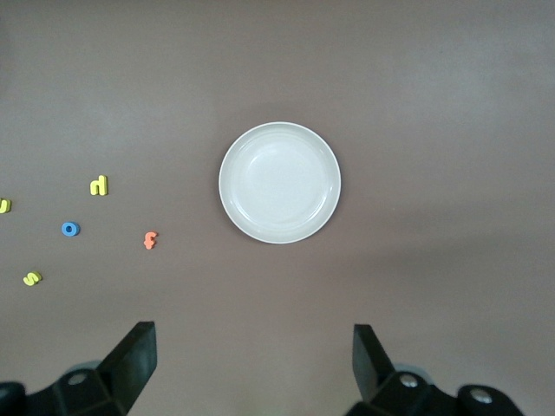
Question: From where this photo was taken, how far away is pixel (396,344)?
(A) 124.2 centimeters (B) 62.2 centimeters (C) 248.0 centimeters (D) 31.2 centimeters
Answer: B

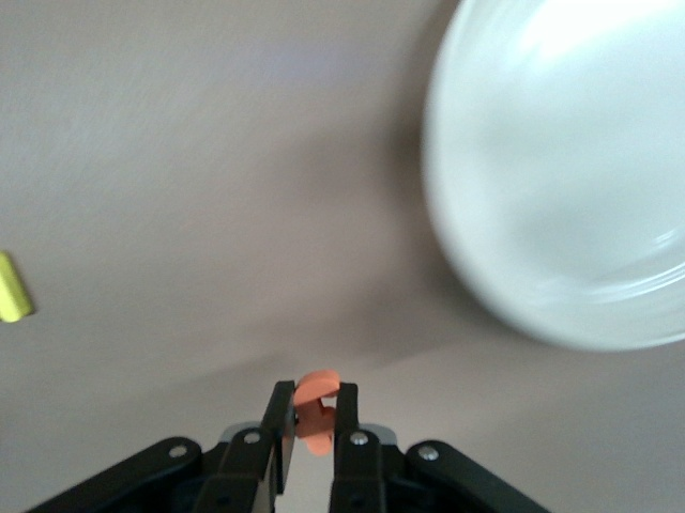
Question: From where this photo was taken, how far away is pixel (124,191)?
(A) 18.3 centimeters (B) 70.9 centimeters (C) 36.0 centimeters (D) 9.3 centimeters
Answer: A

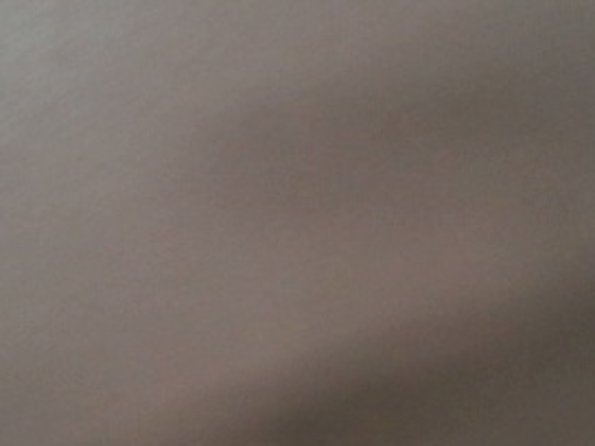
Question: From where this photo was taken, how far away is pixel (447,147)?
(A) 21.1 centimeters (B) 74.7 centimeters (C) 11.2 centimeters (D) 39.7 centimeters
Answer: A

